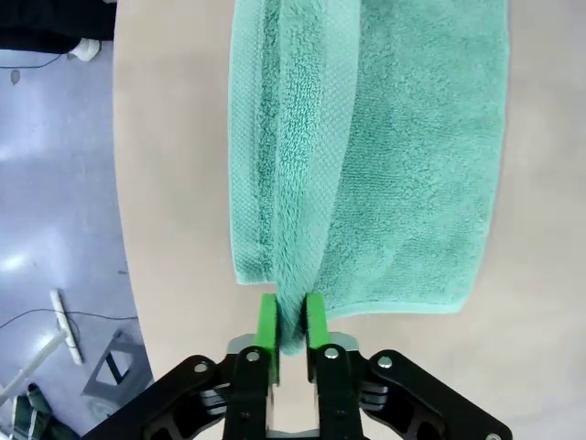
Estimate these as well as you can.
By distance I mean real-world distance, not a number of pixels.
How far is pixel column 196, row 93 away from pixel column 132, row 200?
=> About 9.1 centimeters, straight-line.
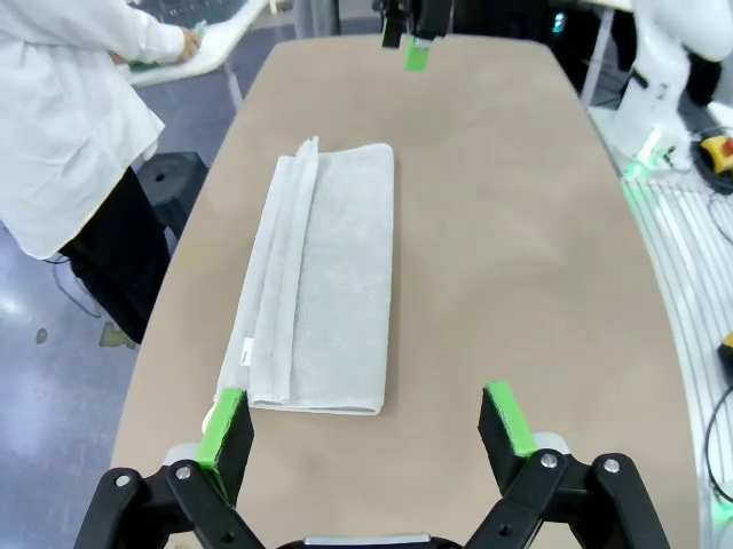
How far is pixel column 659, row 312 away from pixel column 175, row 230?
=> About 138.2 centimeters, straight-line.
